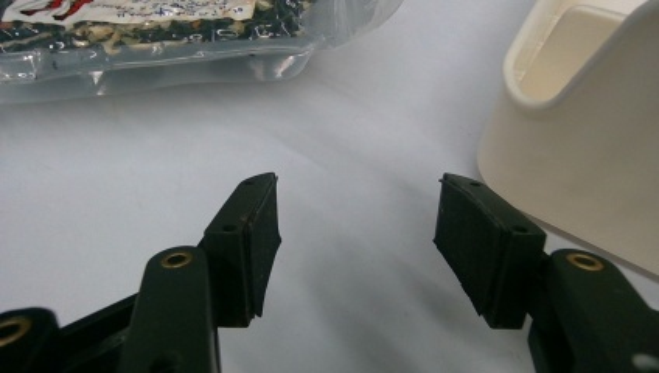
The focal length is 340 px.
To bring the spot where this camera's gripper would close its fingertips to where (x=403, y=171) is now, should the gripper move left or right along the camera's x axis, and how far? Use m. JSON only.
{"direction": "right", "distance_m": 0.024}

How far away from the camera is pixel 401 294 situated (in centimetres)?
12.2

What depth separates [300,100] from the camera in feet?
0.57

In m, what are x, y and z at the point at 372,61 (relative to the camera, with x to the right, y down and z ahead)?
(0.024, -0.069, 0.186)

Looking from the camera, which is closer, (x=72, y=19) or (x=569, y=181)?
(x=569, y=181)

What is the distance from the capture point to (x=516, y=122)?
0.10 meters

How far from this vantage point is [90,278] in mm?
128

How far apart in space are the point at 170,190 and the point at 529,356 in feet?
0.49

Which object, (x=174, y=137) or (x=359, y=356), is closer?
(x=359, y=356)

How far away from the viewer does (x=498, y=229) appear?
0.07 m

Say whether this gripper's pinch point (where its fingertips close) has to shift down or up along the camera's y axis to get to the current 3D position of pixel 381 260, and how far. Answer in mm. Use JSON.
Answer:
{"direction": "down", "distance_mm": 22}

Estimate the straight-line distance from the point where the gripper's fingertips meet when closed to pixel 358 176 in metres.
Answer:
0.04

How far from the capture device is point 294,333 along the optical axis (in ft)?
0.38

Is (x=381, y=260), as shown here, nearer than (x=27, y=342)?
No

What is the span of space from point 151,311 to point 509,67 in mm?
110

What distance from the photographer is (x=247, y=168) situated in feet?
0.50

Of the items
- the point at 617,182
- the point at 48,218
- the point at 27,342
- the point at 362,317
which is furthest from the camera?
the point at 48,218

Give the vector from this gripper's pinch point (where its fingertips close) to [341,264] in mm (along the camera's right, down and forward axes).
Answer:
(-4, 23, 16)

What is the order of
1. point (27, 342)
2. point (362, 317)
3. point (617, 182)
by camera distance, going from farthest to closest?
1. point (362, 317)
2. point (617, 182)
3. point (27, 342)

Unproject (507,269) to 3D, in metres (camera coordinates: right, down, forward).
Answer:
(0.038, 0.018, 0.072)

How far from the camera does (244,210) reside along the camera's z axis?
78 millimetres

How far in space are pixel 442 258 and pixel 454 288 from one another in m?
0.01

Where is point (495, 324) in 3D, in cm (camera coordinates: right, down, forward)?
(3.8, 3.1, 7.6)

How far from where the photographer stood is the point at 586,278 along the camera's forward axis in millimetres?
62

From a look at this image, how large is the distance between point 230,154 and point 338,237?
64 mm

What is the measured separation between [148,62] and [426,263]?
5.49 inches
